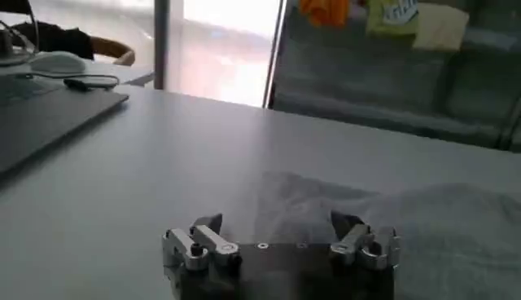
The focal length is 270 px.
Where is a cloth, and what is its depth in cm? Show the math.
Location: (328, 14)
Endpoints: (302, 13), (348, 13)
Size in pixels = 348 - 302 = 46 px
Physical size ~ 16.8 cm
Distance from the camera = focal length * physical size / size in pixels = 270 * 16.8 / 46 = 98.6 cm
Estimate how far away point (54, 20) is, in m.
1.618
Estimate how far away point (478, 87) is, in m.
1.209
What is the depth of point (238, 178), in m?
0.303
